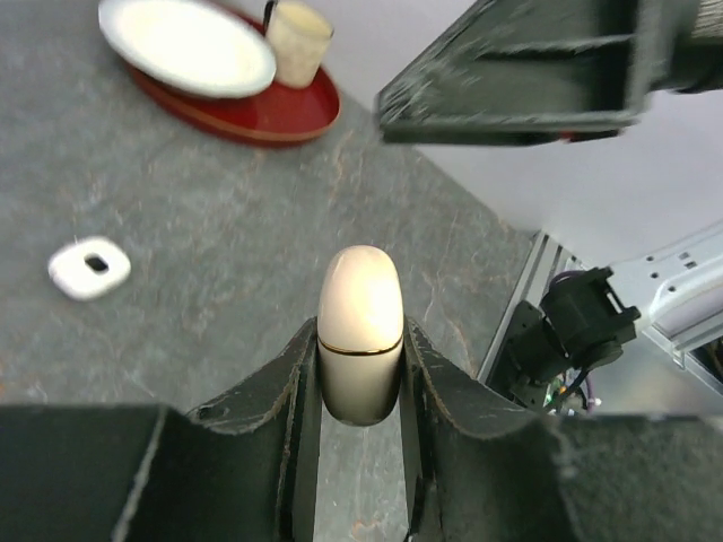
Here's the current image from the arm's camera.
- farther from lens, the spot at pixel <220, 414> or the spot at pixel <461, 47>: The spot at pixel <461, 47>.
- farther from viewpoint the spot at pixel <298, 411> vs the spot at pixel <27, 211>: The spot at pixel <27, 211>.
- the spot at pixel <603, 276> vs the spot at pixel <432, 213> closest: The spot at pixel <603, 276>.
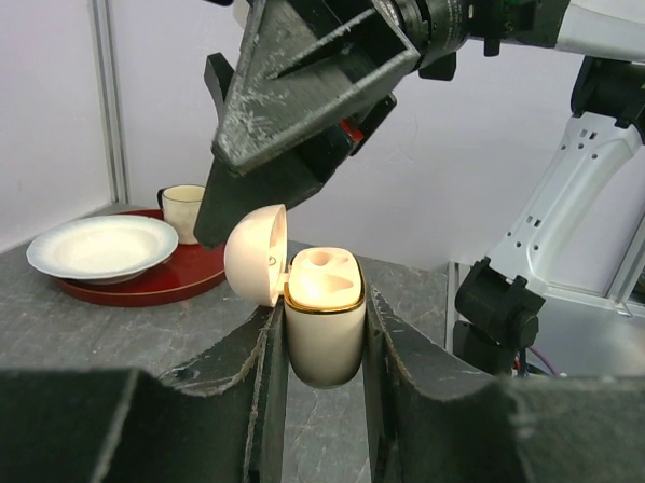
- farther from lens, the spot at pixel <256, 262> or the spot at pixel <463, 94>: The spot at pixel <463, 94>.
- farther from viewpoint the spot at pixel <564, 25> vs the spot at pixel <644, 69>: The spot at pixel <644, 69>.
- the spot at pixel <111, 299> vs the spot at pixel <600, 253> closest: The spot at pixel <111, 299>.
